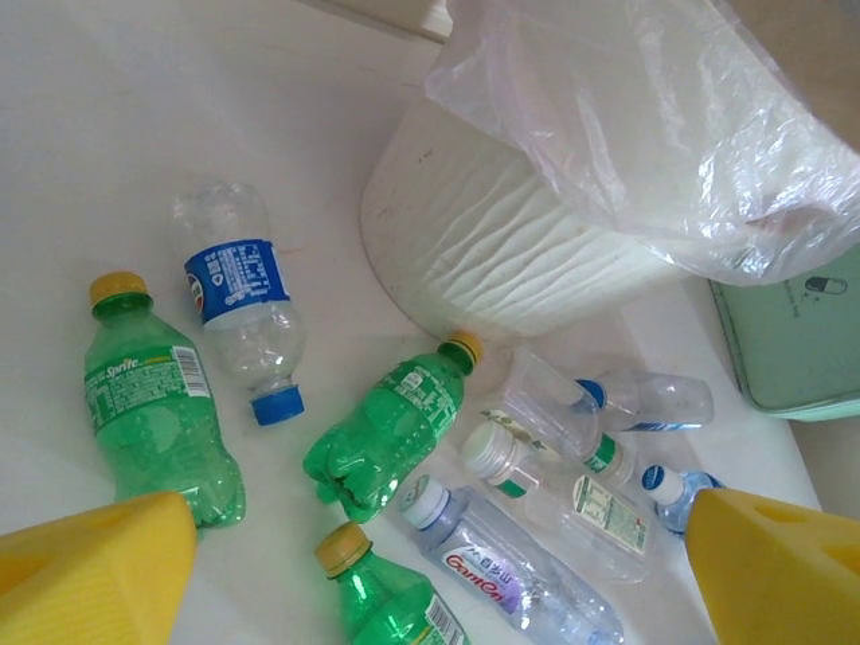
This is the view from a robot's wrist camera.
Which sideways direction, left or right, would not bring the gripper nearer to the Sprite bottle at column 155, row 417 as the camera sees it?
Answer:
Right.
Looking at this photo, which side of the green bottle at column 390, row 430 holds the Sprite bottle at column 155, row 417, right or left?
Answer:
Left.
